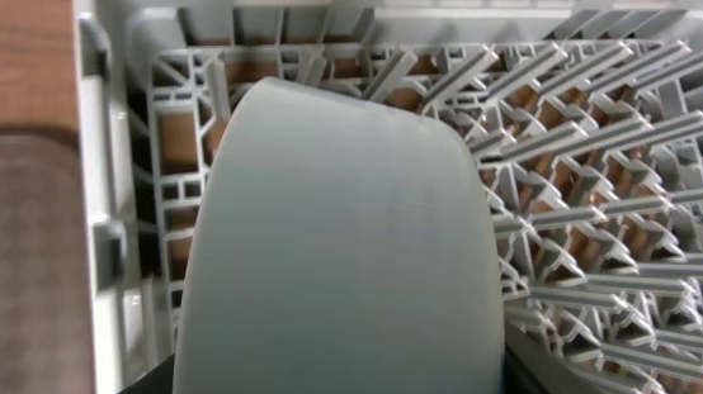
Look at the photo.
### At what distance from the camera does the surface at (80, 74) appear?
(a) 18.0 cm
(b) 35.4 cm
a

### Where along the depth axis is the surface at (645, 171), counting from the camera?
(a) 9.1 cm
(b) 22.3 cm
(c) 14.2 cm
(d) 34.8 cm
d

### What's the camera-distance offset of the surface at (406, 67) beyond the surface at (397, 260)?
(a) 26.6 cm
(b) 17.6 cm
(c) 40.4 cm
b

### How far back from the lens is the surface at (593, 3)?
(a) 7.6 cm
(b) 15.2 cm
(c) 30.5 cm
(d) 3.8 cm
c

